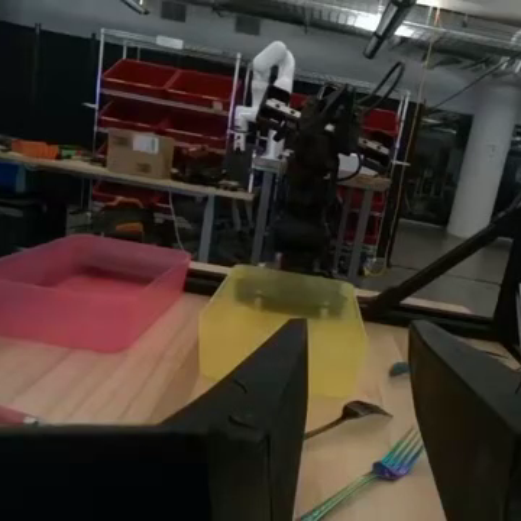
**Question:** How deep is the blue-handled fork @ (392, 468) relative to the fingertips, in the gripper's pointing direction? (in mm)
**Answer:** 227 mm

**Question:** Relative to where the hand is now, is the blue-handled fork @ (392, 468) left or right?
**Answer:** Right

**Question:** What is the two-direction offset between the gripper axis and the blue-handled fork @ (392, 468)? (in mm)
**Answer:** 46 mm to the right and 251 mm down

